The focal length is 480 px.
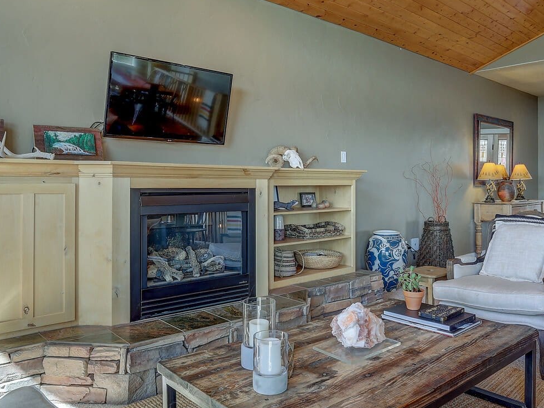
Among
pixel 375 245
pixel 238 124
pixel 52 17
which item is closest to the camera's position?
pixel 52 17

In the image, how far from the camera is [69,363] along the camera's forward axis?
244 cm

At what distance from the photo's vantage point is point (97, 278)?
2724 millimetres

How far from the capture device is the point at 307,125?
4208 mm

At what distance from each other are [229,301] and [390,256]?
186cm

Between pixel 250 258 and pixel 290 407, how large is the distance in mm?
1937

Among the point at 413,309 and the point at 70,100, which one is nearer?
the point at 413,309

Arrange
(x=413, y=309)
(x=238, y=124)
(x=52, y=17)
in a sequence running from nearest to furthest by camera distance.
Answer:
(x=413, y=309) < (x=52, y=17) < (x=238, y=124)

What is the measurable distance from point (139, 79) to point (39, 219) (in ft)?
3.49

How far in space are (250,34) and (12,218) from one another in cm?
221

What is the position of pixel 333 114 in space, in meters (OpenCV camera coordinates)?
(0.58, -0.84, 4.41)

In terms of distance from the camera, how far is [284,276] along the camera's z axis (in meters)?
3.76

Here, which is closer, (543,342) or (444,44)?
(543,342)

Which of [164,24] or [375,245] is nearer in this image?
[164,24]

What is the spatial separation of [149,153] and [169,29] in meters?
0.88

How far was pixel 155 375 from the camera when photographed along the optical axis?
8.41ft

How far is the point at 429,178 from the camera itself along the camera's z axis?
5.49m

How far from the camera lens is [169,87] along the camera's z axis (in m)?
3.22

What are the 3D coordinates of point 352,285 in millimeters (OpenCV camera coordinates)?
(641, 636, 3781)

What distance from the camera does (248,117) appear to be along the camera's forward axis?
3.79 meters

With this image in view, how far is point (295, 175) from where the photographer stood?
3.72 metres

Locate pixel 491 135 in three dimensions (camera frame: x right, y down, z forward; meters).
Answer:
(3.05, -0.95, 6.43)

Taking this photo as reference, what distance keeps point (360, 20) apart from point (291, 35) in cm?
77
